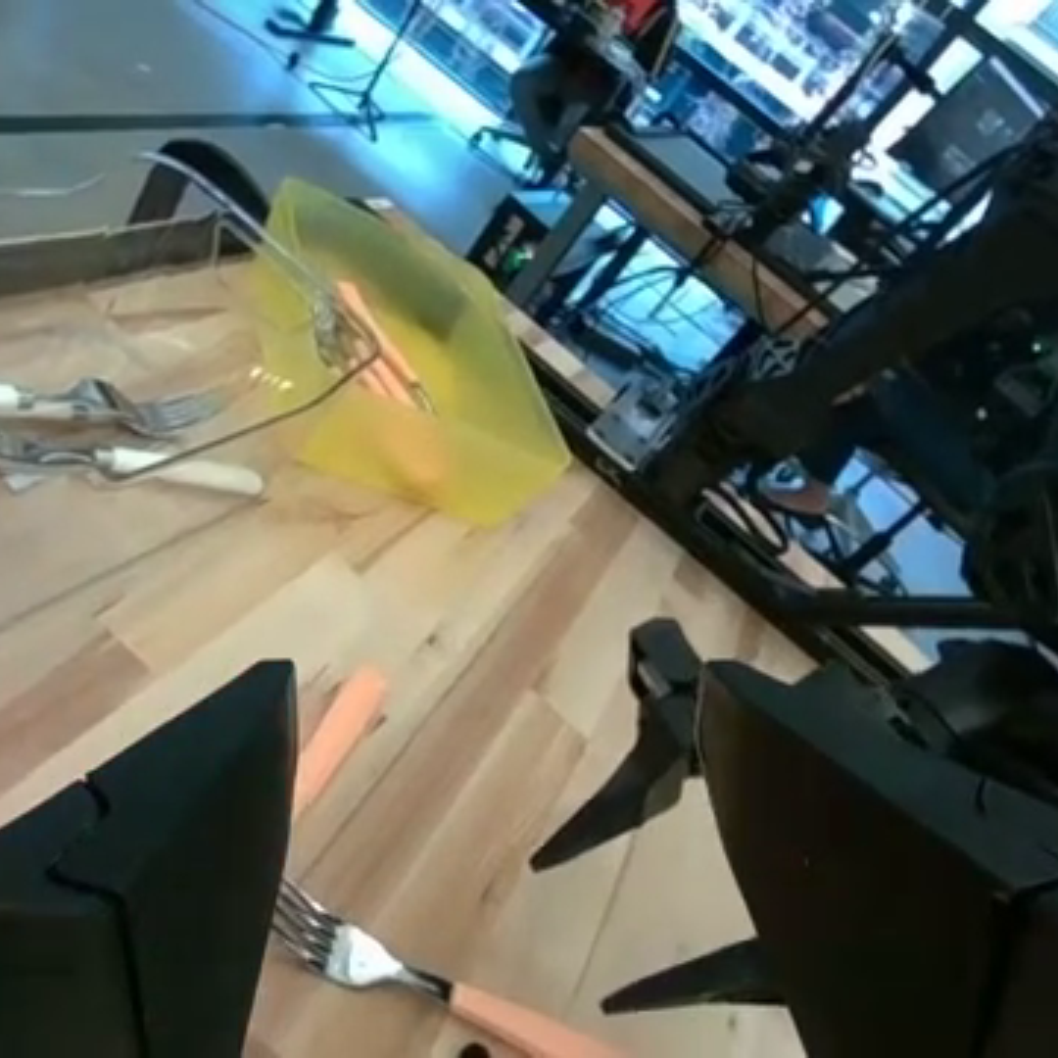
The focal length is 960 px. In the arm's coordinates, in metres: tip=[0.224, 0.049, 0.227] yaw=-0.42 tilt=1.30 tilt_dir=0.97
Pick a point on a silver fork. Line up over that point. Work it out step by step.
Silver fork: pixel (339, 953)
Where the gripper would land: below the image
Error right in the image ≈ 0.105 m
Error up in the image ≈ 0.106 m
Image right, in the arm's axes = (cos(yaw), sin(yaw)) = (cos(-0.42), sin(-0.42)) = (0.913, -0.408)
Image up, in the arm's axes = (-sin(yaw), cos(yaw)) = (0.408, 0.913)
Move = error right × image right + error up × image up = 0.105 × (0.913, -0.408) + 0.106 × (0.408, 0.913) = (0.139, 0.054) m
Target = tip + move = (0.224, 0.049) + (0.139, 0.054) = (0.363, 0.103) m
Distance to move = √(0.139² + 0.054²) = 0.149 m
Lined up already (within 0.02 m)? 0.149 ≥ 0.02, so no
